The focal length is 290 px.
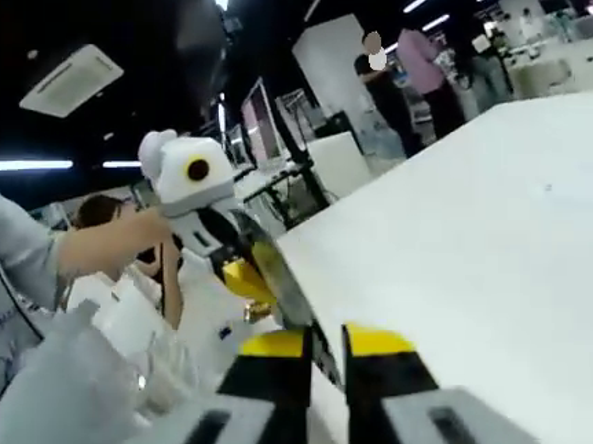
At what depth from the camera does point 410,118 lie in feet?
9.574

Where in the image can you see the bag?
(63,397)

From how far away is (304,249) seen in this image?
0.558 meters

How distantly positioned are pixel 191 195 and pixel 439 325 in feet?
0.853

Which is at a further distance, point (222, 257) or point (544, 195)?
point (544, 195)

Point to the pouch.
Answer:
(290, 293)

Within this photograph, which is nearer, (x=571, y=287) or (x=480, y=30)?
(x=571, y=287)

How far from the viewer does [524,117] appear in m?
0.544

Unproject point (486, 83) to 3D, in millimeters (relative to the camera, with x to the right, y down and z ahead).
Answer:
(1437, -1052, 1678)

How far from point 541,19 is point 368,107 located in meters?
3.398

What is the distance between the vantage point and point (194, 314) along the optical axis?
535 millimetres

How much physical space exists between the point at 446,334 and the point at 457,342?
1.6 cm

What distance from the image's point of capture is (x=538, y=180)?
0.313 metres

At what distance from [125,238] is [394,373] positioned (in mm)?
365

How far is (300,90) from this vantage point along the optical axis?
4319mm

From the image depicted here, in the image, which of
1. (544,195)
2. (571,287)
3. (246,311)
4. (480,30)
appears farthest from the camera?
(480,30)

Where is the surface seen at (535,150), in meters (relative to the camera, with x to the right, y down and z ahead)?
(0.433, -0.123, 0.382)

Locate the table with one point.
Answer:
[552,239]

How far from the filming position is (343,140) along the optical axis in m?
2.066

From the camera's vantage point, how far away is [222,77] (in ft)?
2.205
